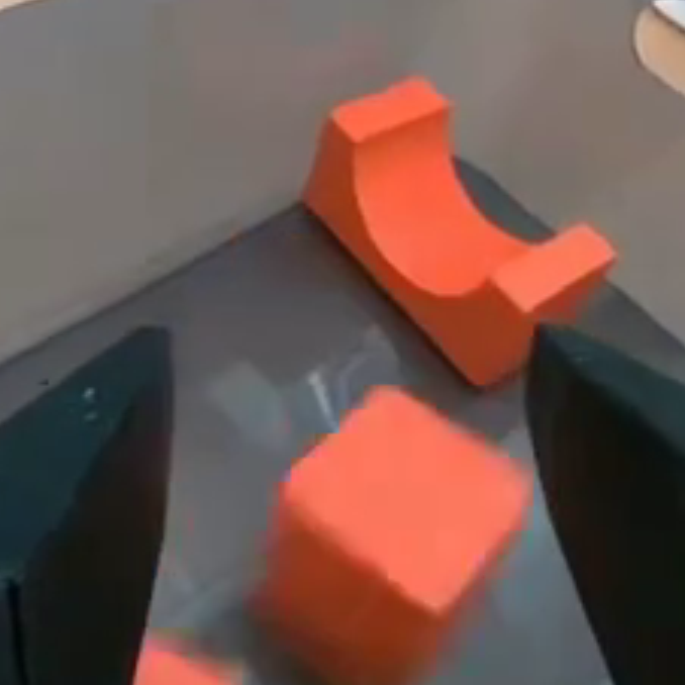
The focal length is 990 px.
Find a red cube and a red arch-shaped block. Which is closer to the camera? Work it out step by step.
Red cube: pixel (392, 525), depth ≈ 14.8 cm
Red arch-shaped block: pixel (441, 225), depth ≈ 21.5 cm
Comparison: 14.8 < 21.5
Closer to the camera: red cube
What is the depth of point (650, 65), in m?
0.21
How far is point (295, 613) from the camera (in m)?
0.17
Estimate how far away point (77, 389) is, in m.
0.09
